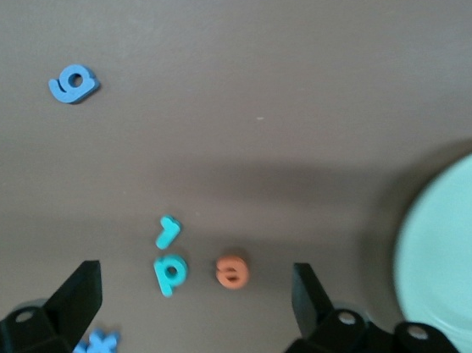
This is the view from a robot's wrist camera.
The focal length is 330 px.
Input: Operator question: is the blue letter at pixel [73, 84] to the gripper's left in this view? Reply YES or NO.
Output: YES
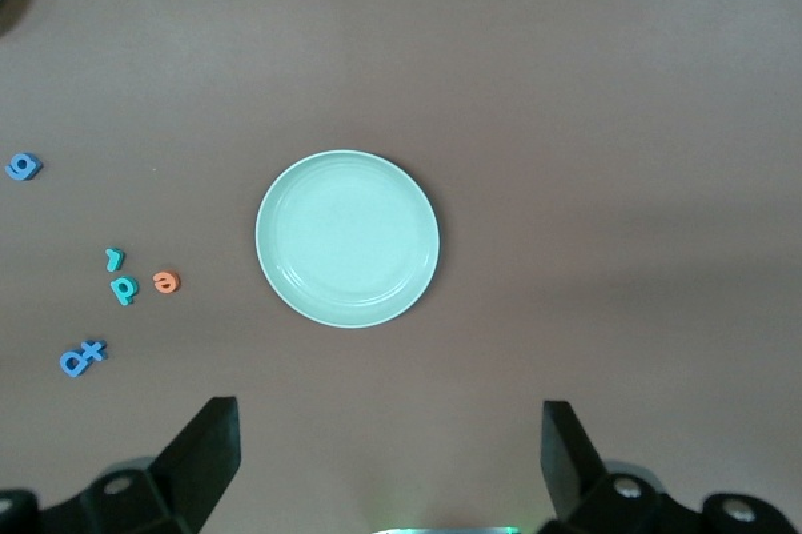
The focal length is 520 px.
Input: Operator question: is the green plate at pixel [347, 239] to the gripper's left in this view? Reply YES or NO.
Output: YES
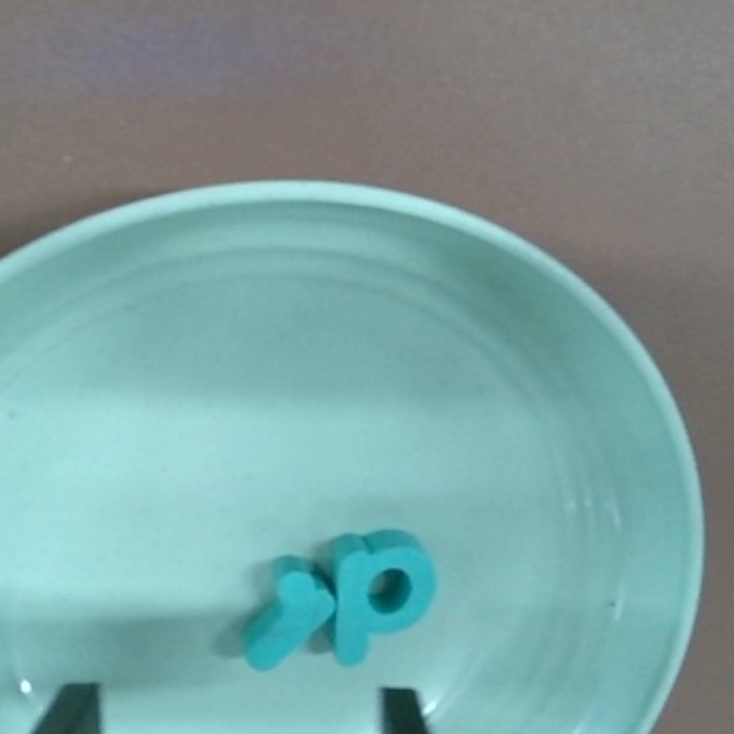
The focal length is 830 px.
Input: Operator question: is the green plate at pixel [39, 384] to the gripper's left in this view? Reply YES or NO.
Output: YES
